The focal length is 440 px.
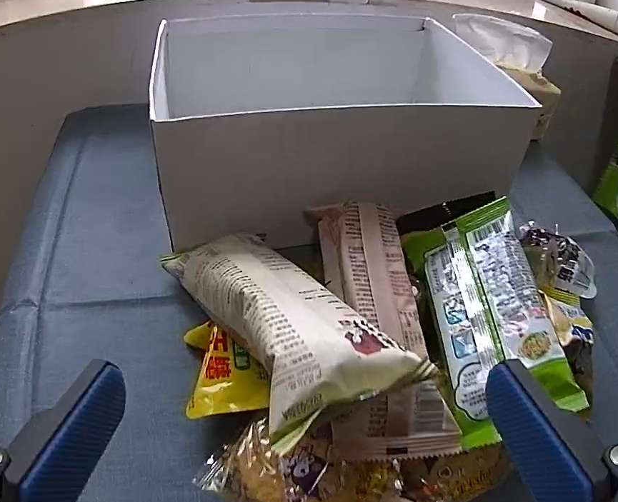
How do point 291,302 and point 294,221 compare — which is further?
point 294,221

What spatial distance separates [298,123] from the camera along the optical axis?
260 millimetres

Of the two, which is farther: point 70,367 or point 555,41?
point 555,41

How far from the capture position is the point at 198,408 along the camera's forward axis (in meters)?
0.22

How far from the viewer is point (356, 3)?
460 mm

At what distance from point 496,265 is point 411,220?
10.3 cm

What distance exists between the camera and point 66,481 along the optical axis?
0.242ft

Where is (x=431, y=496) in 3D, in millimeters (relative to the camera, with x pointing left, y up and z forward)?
(-65, -132, 203)

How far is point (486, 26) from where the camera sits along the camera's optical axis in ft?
1.37

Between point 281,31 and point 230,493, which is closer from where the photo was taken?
point 230,493

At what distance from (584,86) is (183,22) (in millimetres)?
640

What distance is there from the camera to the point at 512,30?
1.364ft

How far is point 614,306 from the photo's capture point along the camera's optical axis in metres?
0.32

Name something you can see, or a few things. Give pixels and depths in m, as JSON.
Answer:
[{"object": "cream packet", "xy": [295, 313], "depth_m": 0.197}, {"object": "open white box", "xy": [338, 121], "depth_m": 0.265}]

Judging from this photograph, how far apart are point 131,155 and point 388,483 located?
0.38 metres

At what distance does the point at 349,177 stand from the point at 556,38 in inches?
19.43

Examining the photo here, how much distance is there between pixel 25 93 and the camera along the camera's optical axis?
435 mm

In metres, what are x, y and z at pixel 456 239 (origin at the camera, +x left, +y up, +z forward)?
(-0.099, 0.007, 0.283)
